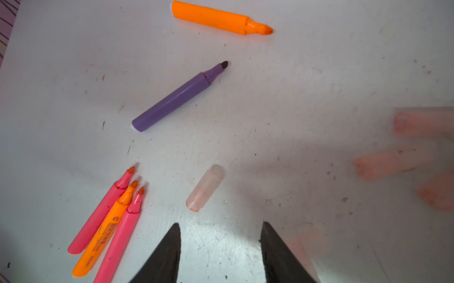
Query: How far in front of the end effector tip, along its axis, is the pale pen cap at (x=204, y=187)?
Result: 0.057 m
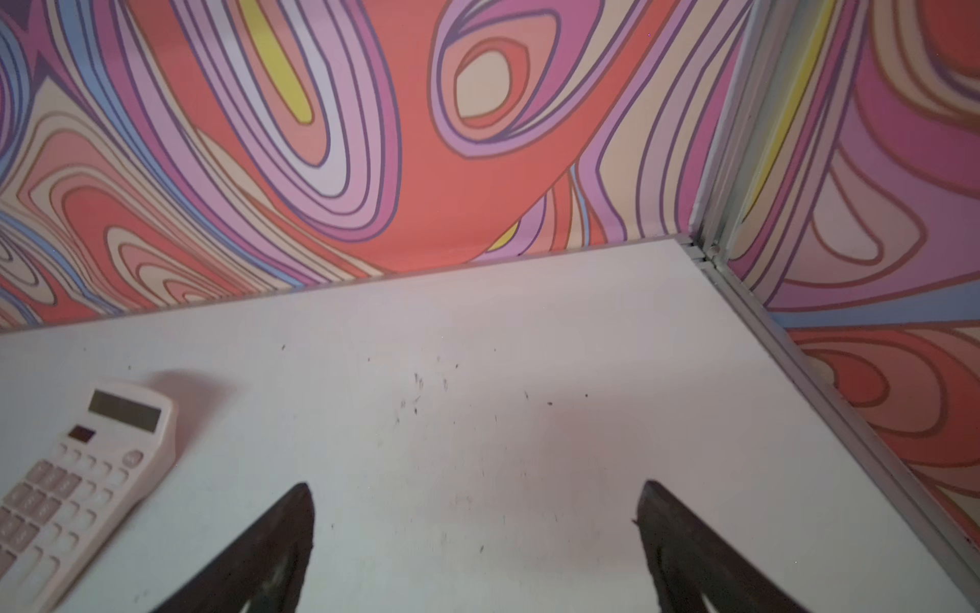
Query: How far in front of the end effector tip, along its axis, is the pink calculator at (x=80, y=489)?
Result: 0.120 m
